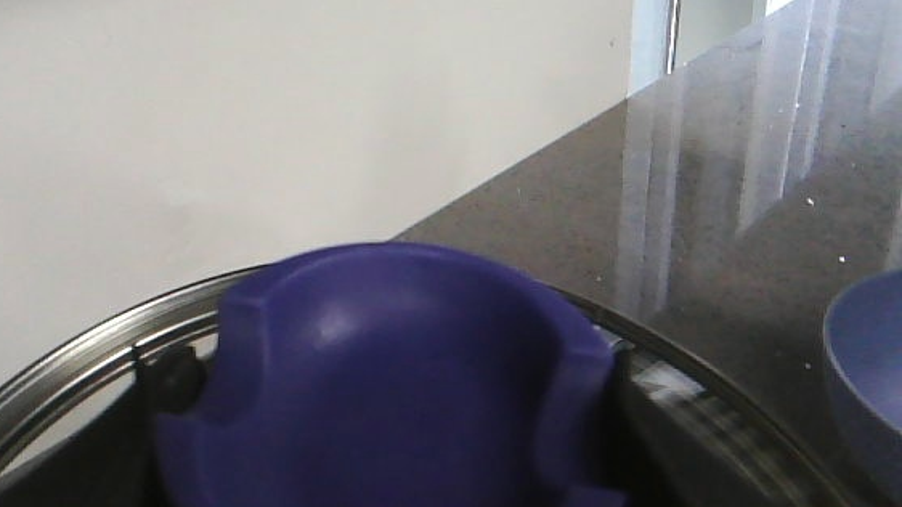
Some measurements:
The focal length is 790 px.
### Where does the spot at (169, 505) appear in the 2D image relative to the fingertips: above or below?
below

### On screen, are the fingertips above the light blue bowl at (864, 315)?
no

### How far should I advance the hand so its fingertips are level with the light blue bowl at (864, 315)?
234 mm

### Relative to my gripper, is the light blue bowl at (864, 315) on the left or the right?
right

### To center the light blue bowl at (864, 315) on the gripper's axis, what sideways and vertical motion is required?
230 mm to the right and 121 mm down

